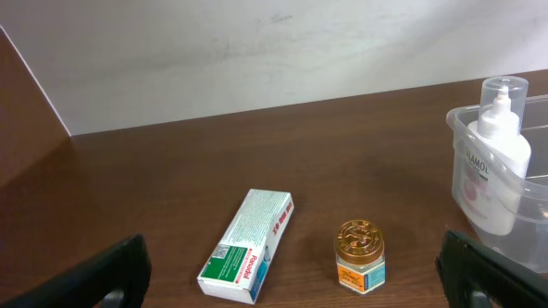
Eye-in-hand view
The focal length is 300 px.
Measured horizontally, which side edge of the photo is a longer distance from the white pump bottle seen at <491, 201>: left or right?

left

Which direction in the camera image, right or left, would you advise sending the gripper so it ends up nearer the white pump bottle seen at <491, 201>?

right

